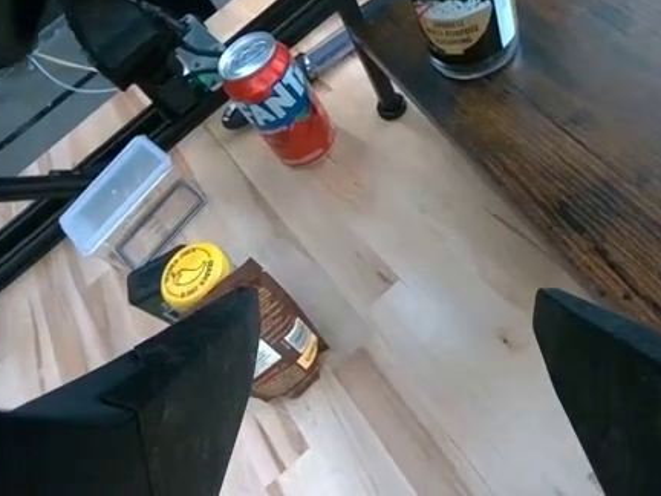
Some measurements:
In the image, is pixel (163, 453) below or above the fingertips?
In the image, pixel (163, 453) is below the fingertips.

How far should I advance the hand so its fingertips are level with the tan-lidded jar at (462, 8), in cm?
The tan-lidded jar at (462, 8) is 20.6 centimetres ahead.

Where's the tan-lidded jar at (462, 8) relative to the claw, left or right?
That's right.

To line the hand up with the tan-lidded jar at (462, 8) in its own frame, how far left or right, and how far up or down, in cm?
Move 5.0 centimetres to the right and 7.1 centimetres up.

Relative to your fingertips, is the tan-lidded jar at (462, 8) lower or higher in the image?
In the image, the tan-lidded jar at (462, 8) appears higher than the fingertips.

